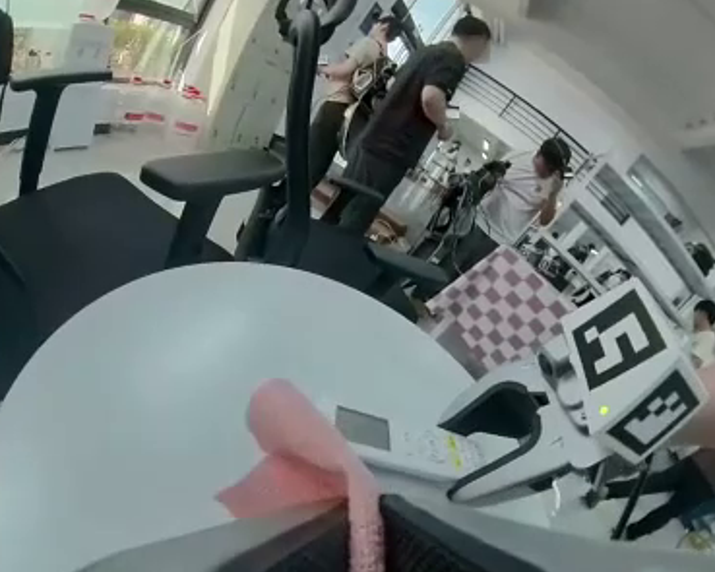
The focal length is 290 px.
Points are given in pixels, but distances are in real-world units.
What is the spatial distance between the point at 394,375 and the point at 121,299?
0.894 feet

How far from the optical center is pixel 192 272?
26.6 centimetres

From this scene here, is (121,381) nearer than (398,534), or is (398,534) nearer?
(398,534)

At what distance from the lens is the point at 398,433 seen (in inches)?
8.13

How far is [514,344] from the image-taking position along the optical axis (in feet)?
4.66

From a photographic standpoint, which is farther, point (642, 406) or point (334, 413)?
point (334, 413)

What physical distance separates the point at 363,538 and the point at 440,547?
3.6cm

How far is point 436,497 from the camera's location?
188 mm

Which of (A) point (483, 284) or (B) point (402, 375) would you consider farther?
(A) point (483, 284)

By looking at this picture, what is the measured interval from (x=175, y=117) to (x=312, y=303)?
3205 mm

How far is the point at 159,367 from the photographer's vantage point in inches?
6.98

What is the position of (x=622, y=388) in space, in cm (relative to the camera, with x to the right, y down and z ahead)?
(14.3, 4.8, 11.5)

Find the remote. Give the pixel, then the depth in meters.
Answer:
[392,441], 0.198 meters

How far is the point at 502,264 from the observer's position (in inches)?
57.83

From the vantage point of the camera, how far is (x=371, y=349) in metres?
0.33

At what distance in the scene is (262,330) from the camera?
0.26 m

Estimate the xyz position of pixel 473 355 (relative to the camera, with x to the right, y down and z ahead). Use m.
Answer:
(0.670, 0.384, 1.567)

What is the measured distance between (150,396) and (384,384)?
216 millimetres

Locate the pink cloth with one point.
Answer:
(307,448)
